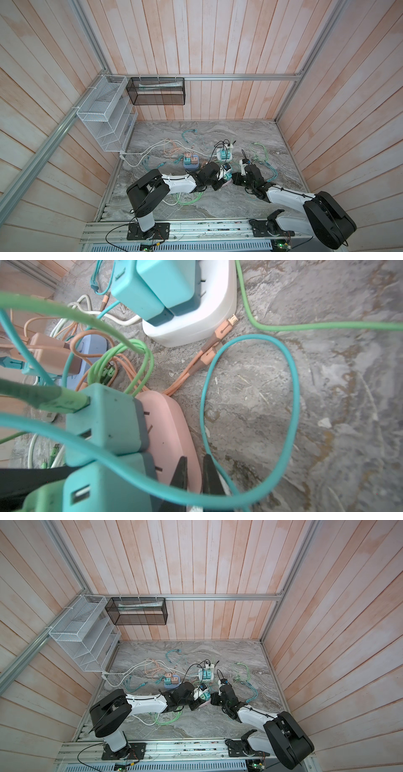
Is the pink socket strip near x=172, y=434 within a radius of 1 centimeter around the gripper fingertips?
(A) No
(B) Yes
A
